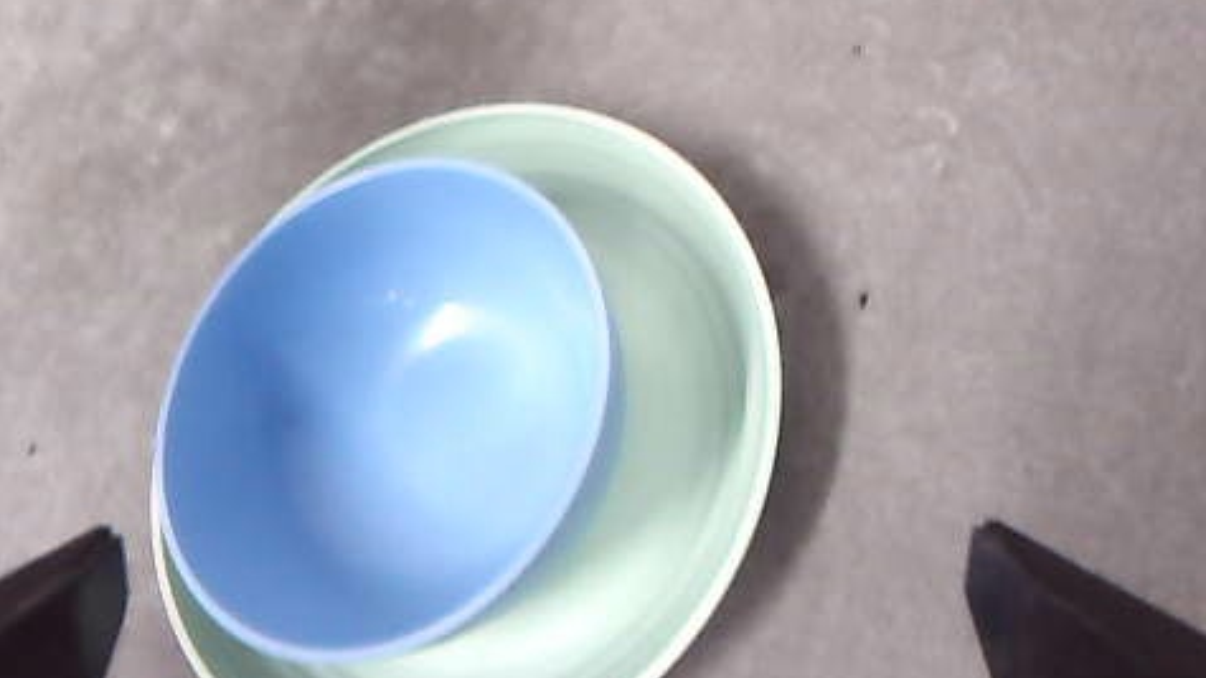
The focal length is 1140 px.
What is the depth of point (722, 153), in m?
0.353
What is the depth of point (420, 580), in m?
0.319
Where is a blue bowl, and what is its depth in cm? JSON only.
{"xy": [382, 417], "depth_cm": 35.7}
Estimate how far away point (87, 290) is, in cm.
44.3
